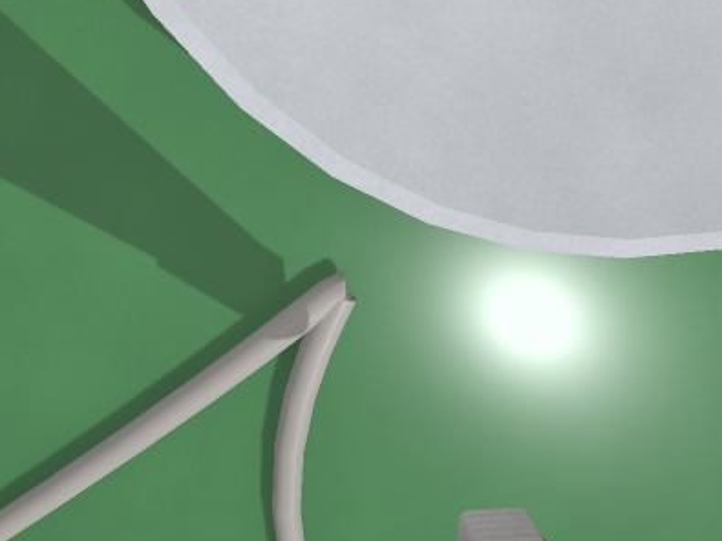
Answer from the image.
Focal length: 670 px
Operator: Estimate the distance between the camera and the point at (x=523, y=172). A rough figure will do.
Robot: About 111 mm
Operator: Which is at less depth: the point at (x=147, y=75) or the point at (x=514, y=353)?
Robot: The point at (x=147, y=75)
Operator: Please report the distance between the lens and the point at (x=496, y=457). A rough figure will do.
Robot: About 155 mm
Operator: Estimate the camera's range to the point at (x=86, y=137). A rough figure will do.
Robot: About 111 mm
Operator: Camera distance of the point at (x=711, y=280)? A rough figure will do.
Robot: About 152 mm
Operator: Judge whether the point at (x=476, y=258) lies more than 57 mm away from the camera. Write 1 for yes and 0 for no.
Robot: 1
